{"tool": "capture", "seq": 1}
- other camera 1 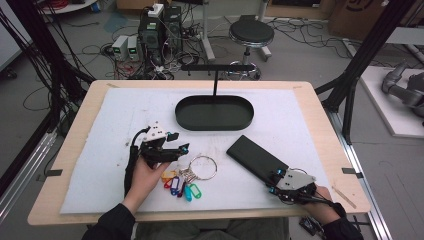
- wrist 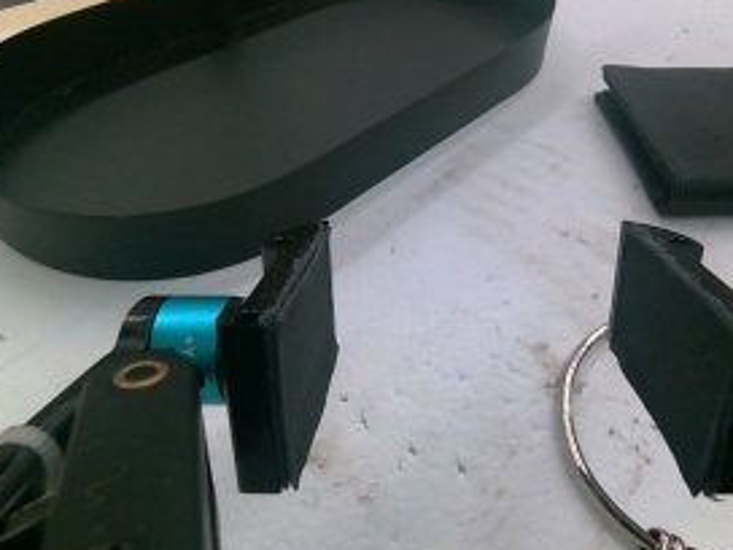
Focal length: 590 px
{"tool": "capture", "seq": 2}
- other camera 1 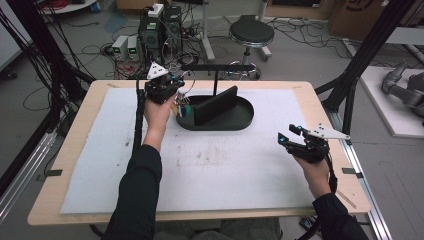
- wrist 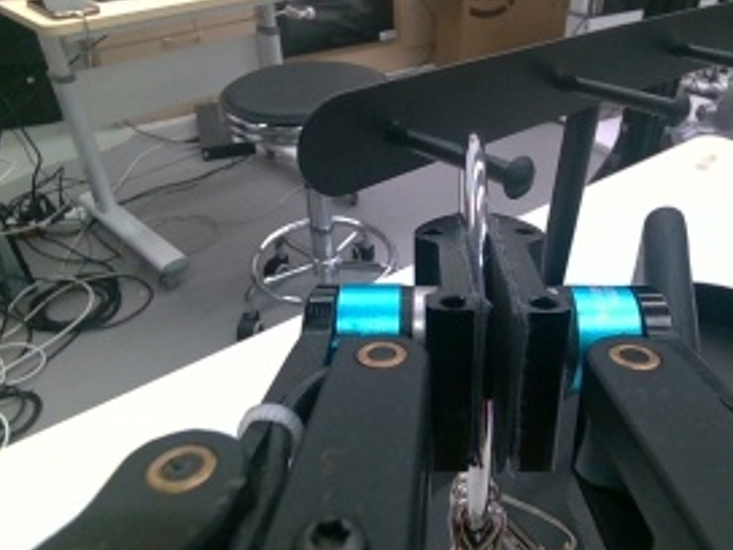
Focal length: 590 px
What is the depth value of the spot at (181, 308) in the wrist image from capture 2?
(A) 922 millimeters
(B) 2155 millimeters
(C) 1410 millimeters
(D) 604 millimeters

(C)

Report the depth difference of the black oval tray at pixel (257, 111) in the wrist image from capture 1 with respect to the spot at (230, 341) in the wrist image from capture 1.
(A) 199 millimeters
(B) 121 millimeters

(A)

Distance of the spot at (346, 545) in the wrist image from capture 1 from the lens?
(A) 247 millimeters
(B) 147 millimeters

(B)

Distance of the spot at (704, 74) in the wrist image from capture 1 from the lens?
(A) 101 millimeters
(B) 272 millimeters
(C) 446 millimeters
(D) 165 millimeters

(B)

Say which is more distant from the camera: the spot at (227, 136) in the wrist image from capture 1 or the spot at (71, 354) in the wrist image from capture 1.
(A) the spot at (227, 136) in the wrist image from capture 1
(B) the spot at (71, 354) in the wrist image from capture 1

(A)

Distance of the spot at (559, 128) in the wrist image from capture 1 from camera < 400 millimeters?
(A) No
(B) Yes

(B)

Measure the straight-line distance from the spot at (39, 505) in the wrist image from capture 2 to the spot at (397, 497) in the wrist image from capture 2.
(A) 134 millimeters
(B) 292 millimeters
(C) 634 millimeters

(B)

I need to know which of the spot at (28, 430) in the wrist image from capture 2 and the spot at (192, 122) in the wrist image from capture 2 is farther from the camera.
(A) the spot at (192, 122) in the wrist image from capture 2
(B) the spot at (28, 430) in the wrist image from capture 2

(A)

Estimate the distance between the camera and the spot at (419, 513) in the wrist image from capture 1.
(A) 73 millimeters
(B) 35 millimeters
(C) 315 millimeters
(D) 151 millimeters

(D)

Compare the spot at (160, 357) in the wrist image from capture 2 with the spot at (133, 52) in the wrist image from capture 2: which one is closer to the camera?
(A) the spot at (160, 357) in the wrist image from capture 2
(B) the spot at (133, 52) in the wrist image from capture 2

(A)

